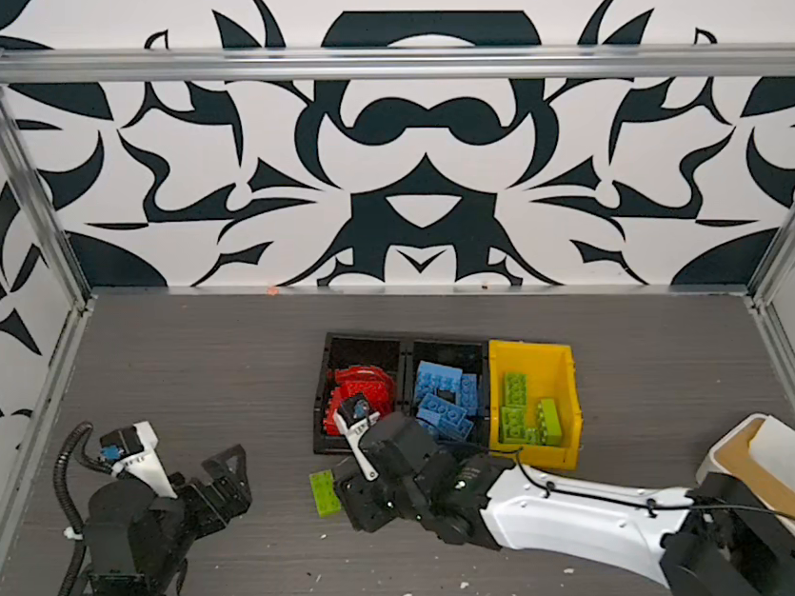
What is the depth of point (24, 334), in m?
1.13
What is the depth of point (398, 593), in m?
0.90
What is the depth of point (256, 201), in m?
1.14
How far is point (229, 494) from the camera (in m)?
0.76
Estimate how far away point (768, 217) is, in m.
1.17
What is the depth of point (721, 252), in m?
1.23
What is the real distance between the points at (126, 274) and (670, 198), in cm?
92.5
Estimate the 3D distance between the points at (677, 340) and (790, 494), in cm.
36.0
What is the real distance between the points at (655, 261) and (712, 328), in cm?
15.2
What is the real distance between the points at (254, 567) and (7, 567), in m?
0.34
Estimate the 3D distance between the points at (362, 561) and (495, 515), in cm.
34.9
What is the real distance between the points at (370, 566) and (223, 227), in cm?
60.3
